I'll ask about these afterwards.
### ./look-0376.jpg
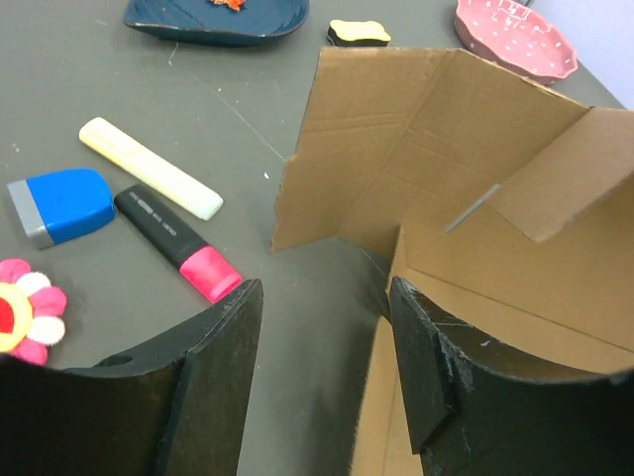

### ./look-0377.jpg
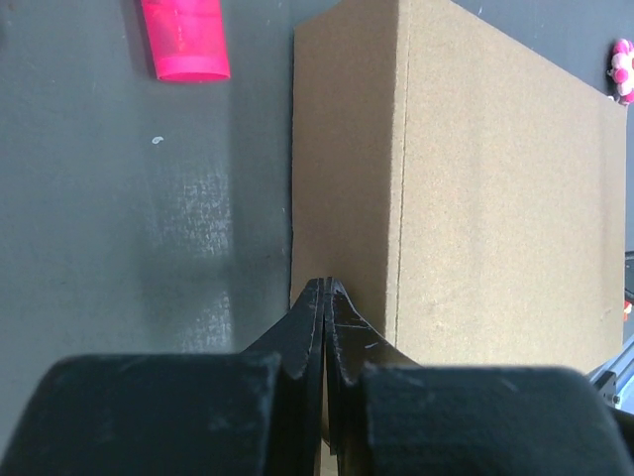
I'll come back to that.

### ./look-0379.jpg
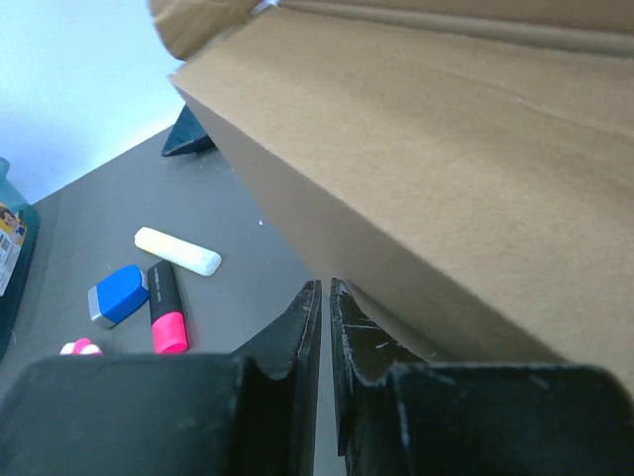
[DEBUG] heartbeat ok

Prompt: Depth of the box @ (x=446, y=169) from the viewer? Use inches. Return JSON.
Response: {"value_in": 3.3}

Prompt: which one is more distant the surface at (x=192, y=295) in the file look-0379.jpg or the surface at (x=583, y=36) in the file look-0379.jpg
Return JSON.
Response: {"value": "surface at (x=192, y=295) in the file look-0379.jpg"}

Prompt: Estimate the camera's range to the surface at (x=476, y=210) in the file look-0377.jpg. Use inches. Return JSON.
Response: {"value_in": 6.4}

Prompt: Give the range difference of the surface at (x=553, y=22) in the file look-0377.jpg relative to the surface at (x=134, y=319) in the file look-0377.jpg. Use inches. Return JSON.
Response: {"value_in": 7.5}

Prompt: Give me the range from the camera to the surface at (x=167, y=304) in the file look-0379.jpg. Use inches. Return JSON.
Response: {"value_in": 12.6}

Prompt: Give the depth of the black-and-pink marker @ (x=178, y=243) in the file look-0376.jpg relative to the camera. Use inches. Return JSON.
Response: {"value_in": 10.2}

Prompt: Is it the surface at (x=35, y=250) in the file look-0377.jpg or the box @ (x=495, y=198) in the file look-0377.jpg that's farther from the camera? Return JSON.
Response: {"value": "box @ (x=495, y=198) in the file look-0377.jpg"}

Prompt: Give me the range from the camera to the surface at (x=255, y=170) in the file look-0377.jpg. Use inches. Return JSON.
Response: {"value_in": 6.5}

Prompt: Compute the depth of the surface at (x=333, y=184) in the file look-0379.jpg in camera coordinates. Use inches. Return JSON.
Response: {"value_in": 3.8}

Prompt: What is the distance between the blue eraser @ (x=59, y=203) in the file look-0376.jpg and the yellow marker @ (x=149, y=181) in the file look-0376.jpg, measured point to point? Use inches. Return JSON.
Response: {"value_in": 2.4}

